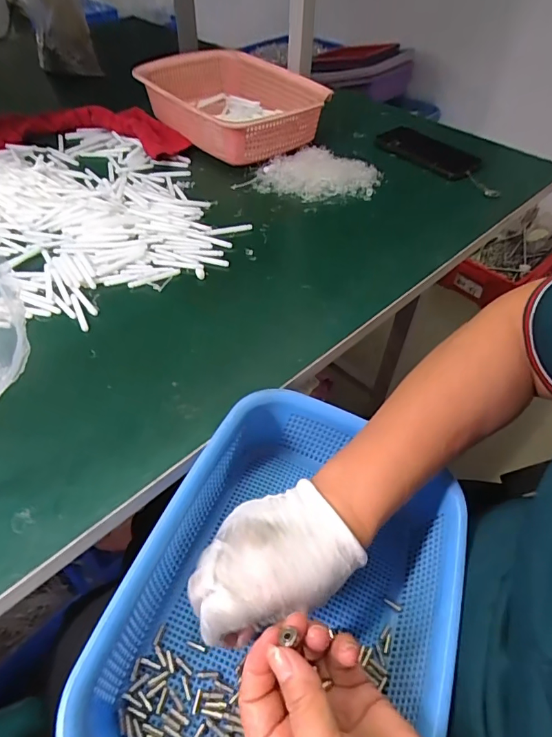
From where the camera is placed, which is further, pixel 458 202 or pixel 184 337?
pixel 458 202

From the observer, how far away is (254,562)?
28.8cm

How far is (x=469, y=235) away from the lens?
0.554 metres

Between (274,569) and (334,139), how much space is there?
2.193 ft

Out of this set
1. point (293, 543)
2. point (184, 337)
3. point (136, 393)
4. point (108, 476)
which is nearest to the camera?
point (293, 543)

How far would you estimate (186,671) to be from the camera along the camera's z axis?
30.8 cm

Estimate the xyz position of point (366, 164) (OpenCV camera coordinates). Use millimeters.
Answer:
(129, -290, 638)

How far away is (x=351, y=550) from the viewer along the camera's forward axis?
302 millimetres

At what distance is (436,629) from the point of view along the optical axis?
303 millimetres

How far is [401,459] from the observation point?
1.075ft

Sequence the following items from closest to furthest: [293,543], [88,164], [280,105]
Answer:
[293,543] < [88,164] < [280,105]

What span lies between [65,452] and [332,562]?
22.6 cm

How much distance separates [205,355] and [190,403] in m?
0.059

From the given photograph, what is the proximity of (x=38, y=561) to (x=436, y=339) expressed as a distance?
4.734ft

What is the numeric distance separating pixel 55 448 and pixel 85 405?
0.145 feet

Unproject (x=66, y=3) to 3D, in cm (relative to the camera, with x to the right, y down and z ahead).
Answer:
(-38.4, -66.9, 82.1)

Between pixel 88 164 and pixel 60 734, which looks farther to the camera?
pixel 88 164

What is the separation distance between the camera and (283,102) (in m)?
0.765

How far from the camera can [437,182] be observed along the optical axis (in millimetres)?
644

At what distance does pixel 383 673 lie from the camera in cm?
33.0

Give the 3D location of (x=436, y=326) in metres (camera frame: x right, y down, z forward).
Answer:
(0.551, -0.145, 1.536)

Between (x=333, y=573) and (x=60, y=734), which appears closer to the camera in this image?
(x=60, y=734)

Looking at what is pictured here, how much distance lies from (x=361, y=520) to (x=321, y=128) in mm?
608
